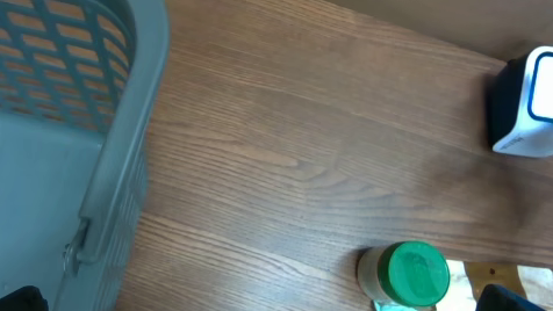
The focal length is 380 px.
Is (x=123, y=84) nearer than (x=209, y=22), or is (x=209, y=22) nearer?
(x=123, y=84)

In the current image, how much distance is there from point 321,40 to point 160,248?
0.360 metres

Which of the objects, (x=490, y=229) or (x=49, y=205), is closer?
(x=49, y=205)

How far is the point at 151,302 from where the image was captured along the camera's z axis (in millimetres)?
405

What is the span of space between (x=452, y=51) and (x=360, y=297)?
38.5cm

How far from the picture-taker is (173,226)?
43.5 centimetres

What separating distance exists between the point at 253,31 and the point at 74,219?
0.340m

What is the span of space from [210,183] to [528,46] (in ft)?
1.594

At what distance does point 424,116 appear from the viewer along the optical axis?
1.780 feet

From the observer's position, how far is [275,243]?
451 mm

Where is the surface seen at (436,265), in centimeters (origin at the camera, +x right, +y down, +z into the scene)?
(16.0, 11.1, 38.6)

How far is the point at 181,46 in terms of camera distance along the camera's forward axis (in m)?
0.512

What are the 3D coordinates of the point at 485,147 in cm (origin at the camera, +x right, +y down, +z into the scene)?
(28.7, -1.0, 54.3)

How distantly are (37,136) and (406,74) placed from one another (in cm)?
48.8

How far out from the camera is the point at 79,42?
0.265 meters

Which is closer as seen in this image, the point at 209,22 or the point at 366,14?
the point at 209,22

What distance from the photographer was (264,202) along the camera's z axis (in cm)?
46.4

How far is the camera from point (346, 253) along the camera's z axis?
46.2cm

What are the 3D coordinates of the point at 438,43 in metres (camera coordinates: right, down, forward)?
(0.239, -0.165, 0.586)

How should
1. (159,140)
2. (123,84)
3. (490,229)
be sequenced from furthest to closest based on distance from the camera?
(490,229), (159,140), (123,84)

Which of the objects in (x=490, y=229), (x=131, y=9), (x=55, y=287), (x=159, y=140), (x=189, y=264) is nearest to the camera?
(x=131, y=9)

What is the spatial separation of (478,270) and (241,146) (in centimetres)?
33.4

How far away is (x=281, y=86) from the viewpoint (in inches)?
20.42
